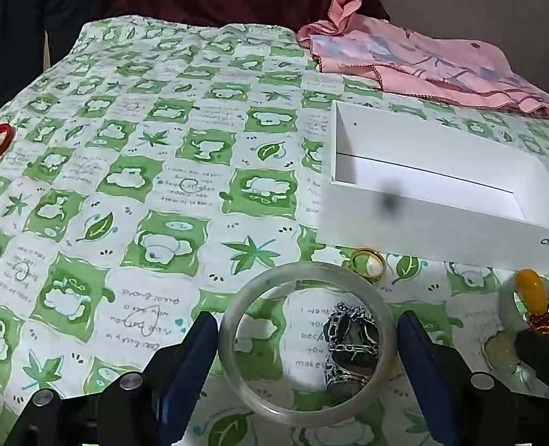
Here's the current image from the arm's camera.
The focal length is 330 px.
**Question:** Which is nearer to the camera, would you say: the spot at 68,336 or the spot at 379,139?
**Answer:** spot at 68,336

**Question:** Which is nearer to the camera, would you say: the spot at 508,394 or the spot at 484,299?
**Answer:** spot at 508,394

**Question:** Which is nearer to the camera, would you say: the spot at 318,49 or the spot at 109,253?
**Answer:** spot at 109,253

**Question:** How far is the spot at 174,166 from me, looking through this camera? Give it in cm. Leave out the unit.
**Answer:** 22.2

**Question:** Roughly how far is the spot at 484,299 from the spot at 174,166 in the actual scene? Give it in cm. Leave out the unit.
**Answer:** 22.3

